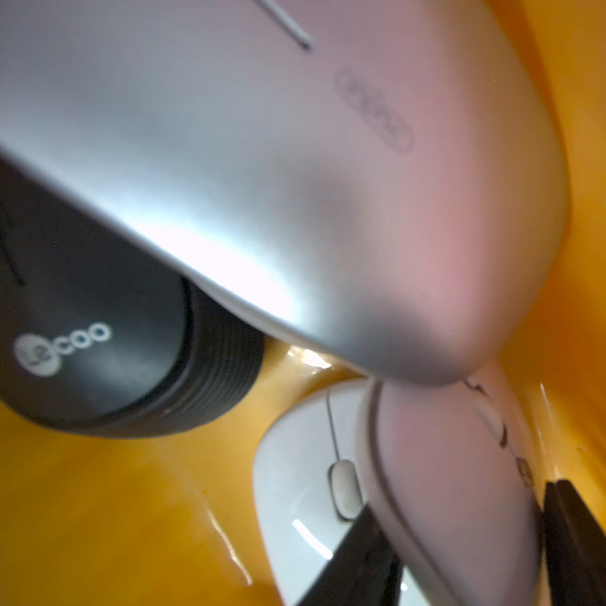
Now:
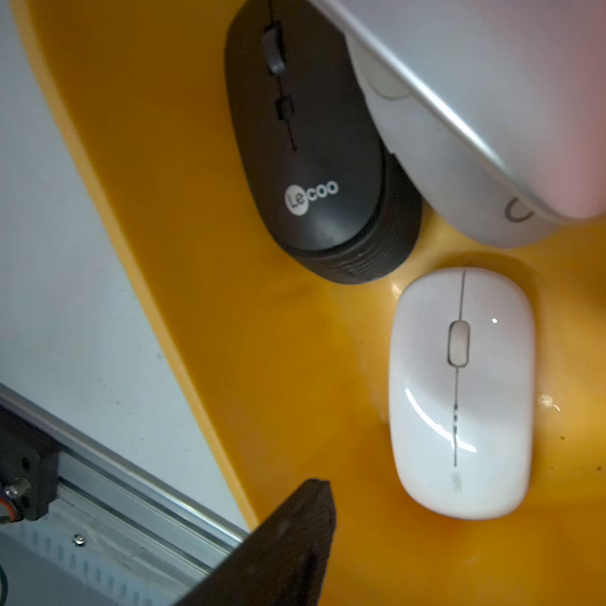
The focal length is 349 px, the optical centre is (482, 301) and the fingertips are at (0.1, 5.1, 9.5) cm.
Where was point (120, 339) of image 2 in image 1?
out of view
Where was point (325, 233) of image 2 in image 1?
[104, 392]
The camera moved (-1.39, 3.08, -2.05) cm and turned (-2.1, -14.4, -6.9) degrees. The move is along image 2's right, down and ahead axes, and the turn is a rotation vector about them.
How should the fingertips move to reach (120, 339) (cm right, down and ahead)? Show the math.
Match in image 1: out of view, so can't triangulate
Depth: about 20.6 cm
Right of the camera = (x - centre x) * depth / focal length = (120 - 482) * 20.6 / 349 = -21.4 cm
Down from the camera = (y - centre y) * depth / focal length = (339 - 301) * 20.6 / 349 = 2.2 cm
From the fingertips = (right, down, depth) - fingertips = (-21.4, 2.2, 20.6) - (0.1, 5.1, 9.5) = (-21.5, -2.9, 11.1) cm
Between the fingers? no
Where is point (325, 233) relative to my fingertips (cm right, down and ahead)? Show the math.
Match in image 1: (104, 392)
Lens distortion: small, but non-square pixels can throw off triangulation
Depth: about 12.7 cm
Right of the camera: about -5.7 cm
Down from the camera: about -2.3 cm
From the fingertips = (right, down, depth) - fingertips = (-5.7, -2.3, 12.7) - (0.1, 5.1, 9.5) = (-5.8, -7.4, 3.2) cm
Between the fingers? no
